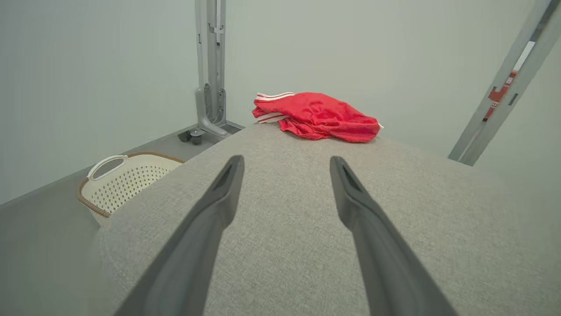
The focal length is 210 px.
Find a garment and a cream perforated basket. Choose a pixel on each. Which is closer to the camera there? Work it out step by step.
Garment: at (310, 114), depth: about 45.8 cm
Cream perforated basket: at (108, 190), depth: about 59.1 cm
Compare the depths: 45.8 < 59.1
Answer: garment
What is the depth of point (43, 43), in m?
0.466
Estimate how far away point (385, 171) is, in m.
0.353
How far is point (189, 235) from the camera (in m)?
0.065
